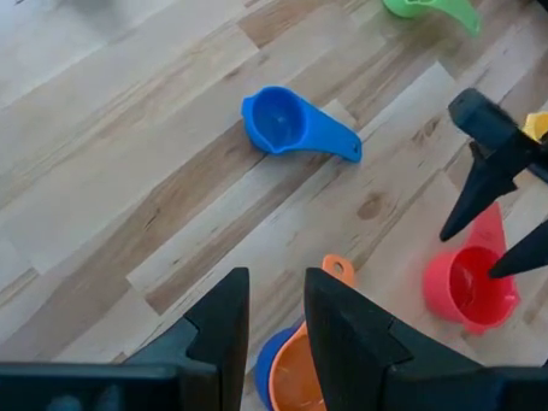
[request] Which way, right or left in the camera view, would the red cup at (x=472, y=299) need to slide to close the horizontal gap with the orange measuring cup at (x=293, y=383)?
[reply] Left.
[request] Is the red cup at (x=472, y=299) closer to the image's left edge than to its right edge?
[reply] No.
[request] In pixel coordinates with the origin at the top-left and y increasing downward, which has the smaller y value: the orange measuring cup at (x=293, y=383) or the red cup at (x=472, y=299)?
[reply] The red cup.
